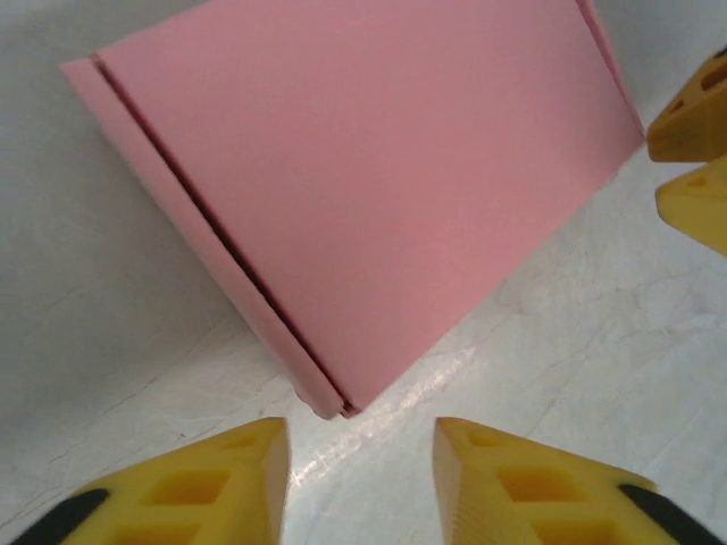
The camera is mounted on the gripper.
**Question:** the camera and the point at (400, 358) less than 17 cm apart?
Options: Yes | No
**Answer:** Yes

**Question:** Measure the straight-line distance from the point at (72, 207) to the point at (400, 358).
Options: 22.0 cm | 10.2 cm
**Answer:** 10.2 cm

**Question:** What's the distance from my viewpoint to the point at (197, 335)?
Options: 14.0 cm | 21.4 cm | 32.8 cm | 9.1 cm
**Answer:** 14.0 cm

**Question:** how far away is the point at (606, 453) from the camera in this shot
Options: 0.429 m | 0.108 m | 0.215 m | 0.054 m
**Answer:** 0.215 m

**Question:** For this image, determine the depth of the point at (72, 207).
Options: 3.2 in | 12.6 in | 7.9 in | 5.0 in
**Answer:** 5.0 in

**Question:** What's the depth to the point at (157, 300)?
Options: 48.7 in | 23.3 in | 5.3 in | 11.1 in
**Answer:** 5.3 in

